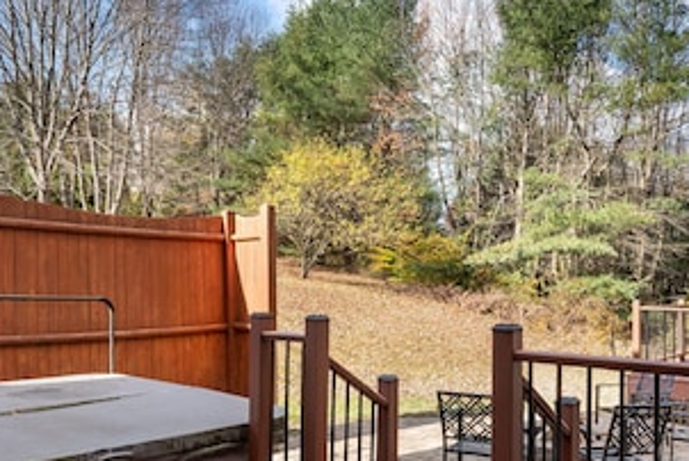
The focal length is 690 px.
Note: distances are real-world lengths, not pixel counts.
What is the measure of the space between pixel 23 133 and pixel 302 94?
7364 mm

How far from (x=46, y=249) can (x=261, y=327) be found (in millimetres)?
3215

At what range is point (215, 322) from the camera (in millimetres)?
7090

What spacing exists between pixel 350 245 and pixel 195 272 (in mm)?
9271

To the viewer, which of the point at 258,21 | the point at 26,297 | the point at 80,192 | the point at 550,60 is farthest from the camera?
the point at 258,21

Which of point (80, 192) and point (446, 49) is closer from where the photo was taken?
point (80, 192)

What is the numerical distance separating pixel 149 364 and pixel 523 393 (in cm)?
476

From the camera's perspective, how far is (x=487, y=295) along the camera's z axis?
52.3ft

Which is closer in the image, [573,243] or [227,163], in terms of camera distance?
[573,243]

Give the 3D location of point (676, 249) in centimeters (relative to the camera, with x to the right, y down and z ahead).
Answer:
(771, 45, 1541)

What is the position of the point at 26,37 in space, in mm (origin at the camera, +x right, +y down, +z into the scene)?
(-5028, -3025, 11899)

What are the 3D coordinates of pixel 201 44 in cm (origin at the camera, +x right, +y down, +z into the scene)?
(-302, -397, 1578)

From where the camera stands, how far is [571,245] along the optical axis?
14188 millimetres

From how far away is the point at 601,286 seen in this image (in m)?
14.4

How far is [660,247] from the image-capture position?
1523cm

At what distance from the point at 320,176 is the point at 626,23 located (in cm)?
743

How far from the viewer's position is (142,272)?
6.58m

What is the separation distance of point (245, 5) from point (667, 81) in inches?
424

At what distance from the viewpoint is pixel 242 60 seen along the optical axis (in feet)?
62.2

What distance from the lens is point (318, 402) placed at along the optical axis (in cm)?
319

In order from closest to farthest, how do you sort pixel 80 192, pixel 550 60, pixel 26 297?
1. pixel 26 297
2. pixel 80 192
3. pixel 550 60

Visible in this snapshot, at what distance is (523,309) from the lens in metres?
15.1
